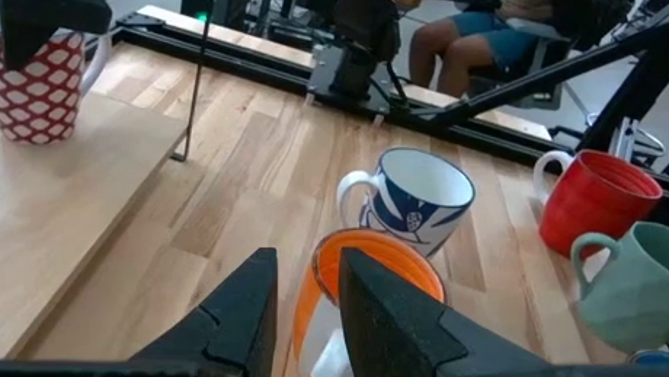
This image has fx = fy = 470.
[request] If someone meant to list the orange mug near (317, 291) and the pale green mug near (661, 290) from left to right but mistakenly went right to left, which would they name first, the pale green mug near (661, 290) or the orange mug near (317, 291)?
[reply] The pale green mug.
[request] If the image's left-right axis were reversed, which side of the orange mug near (317, 291) would the pale green mug near (661, 290) be on: right or left?
[reply] Left.
[request] In a left-right flipped copy of this image, is the blue mug near (437, 203) to the left or right of the gripper?
[reply] Left.
[request] Turn the image upside down: which of the blue mug near (437, 203) or the pale green mug near (661, 290) would now appear higher?
[reply] The pale green mug.
[request] If the gripper is at the image centre, which way, right or left, must it move in the image to reach the blue mug near (437, 203)?
[reply] Right.
